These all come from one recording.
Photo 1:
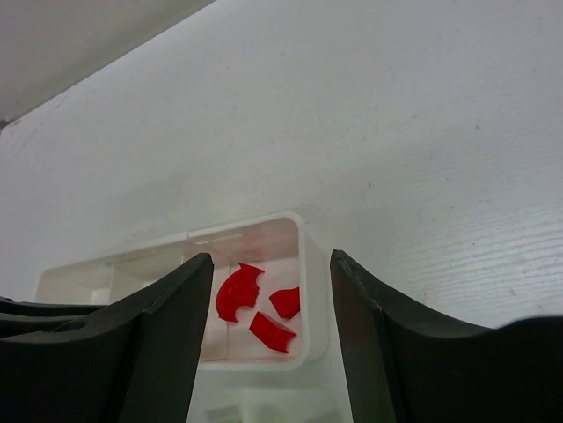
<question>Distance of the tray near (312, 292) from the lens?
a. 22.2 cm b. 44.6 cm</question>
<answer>a. 22.2 cm</answer>
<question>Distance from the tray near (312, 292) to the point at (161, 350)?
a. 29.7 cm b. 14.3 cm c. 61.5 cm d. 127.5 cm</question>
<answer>b. 14.3 cm</answer>
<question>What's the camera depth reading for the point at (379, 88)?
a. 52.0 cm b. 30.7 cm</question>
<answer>b. 30.7 cm</answer>
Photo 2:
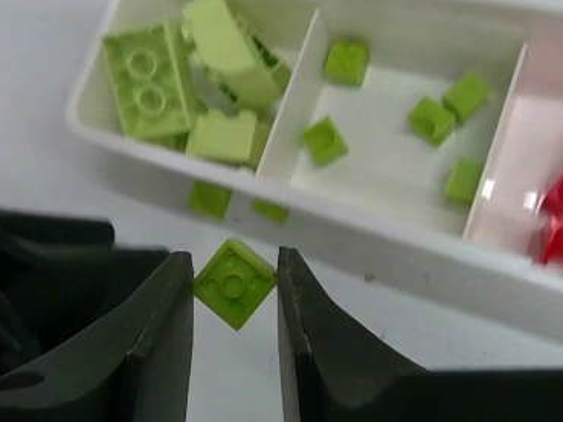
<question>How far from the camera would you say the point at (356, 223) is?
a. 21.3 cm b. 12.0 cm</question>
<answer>a. 21.3 cm</answer>
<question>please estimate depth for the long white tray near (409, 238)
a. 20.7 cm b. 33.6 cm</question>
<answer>a. 20.7 cm</answer>
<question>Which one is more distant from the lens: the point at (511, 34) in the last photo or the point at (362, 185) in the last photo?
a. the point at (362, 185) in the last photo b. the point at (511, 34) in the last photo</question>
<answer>a. the point at (362, 185) in the last photo</answer>
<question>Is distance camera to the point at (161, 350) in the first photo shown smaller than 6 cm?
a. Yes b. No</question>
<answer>b. No</answer>
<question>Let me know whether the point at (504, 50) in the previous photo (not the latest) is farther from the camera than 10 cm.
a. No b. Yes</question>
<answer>b. Yes</answer>
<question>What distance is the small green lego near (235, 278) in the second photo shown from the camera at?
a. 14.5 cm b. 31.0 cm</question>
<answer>a. 14.5 cm</answer>
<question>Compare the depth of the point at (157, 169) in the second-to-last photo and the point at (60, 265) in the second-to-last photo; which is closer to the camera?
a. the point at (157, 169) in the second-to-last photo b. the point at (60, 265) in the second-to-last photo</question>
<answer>b. the point at (60, 265) in the second-to-last photo</answer>
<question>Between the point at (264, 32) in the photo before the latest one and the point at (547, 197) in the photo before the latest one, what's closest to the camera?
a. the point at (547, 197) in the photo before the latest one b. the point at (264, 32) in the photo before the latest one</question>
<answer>a. the point at (547, 197) in the photo before the latest one</answer>
